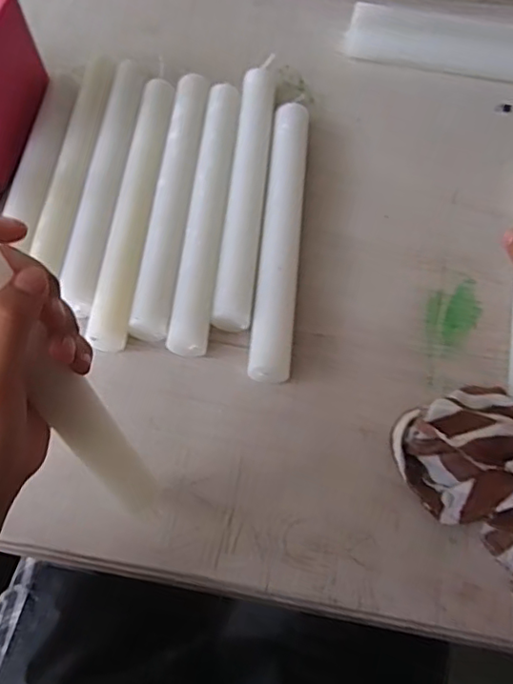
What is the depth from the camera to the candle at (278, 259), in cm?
46.0
